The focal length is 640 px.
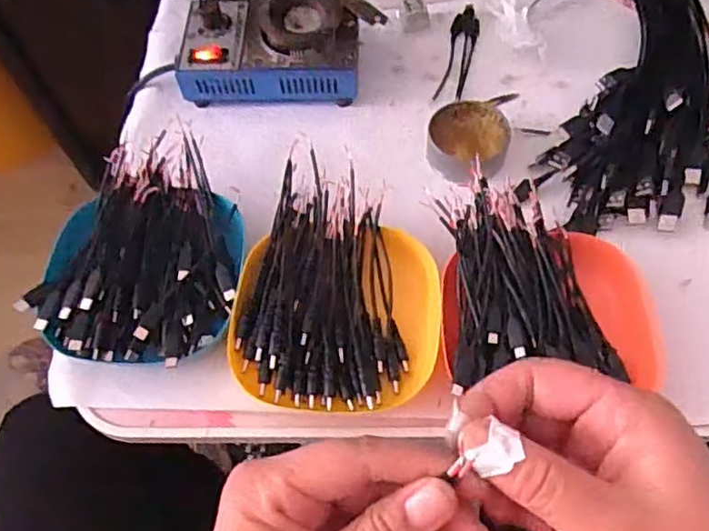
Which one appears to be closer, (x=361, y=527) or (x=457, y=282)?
(x=361, y=527)

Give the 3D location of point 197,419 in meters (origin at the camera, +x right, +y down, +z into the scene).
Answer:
(-0.105, 0.103, 0.425)

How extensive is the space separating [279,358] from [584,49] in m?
0.388

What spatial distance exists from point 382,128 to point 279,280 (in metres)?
0.180

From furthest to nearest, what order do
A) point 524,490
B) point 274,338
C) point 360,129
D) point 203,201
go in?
point 360,129
point 203,201
point 274,338
point 524,490

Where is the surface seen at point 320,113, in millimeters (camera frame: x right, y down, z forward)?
(-29, -131, 558)

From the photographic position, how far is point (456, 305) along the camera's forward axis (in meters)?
0.419

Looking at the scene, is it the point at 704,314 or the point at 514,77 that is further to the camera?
the point at 514,77

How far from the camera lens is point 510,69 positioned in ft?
1.876

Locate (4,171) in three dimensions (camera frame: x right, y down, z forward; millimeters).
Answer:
(-774, -207, 1439)

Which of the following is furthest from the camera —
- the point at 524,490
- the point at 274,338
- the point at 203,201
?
the point at 203,201

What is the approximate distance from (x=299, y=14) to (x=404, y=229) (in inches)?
8.73

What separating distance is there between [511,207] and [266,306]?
18.4cm

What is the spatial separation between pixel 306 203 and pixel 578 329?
20.7cm

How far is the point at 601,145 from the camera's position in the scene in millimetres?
497

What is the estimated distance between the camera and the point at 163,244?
1.513ft

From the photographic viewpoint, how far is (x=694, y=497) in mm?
201

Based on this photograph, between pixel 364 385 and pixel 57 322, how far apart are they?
8.28 inches

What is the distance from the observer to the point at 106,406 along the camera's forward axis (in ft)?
1.437

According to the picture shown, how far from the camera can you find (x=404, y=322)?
1.428ft

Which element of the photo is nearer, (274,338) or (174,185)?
(274,338)

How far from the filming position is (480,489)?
0.218 metres

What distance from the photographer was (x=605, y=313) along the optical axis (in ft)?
1.391
